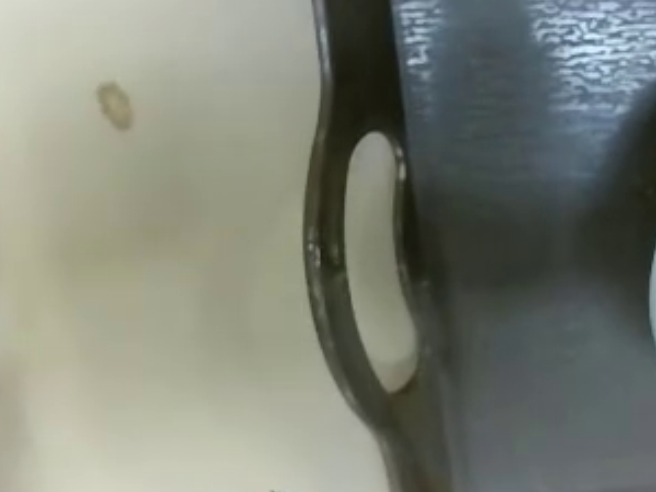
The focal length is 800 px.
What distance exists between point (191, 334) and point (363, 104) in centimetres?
9.9

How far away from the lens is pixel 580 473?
292mm

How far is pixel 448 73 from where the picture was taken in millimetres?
235

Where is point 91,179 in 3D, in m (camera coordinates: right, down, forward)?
(-0.077, -0.021, 0.250)

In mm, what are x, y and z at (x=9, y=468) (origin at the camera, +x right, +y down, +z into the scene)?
(-127, 87, 290)

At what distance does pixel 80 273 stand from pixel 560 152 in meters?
0.163

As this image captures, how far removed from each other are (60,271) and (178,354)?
50 millimetres

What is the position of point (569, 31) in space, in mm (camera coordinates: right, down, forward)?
(73, -66, 229)

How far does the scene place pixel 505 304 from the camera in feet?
0.864

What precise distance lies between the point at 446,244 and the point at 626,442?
113 mm

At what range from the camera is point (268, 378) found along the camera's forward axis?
276 mm

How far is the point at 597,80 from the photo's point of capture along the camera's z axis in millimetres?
234

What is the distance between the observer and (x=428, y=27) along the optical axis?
23.0cm

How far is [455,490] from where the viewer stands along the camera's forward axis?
0.292 m

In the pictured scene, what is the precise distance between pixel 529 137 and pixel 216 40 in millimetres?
102

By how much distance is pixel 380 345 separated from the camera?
0.268 m

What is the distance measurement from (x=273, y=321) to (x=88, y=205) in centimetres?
7.2

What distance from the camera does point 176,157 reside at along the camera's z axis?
248mm
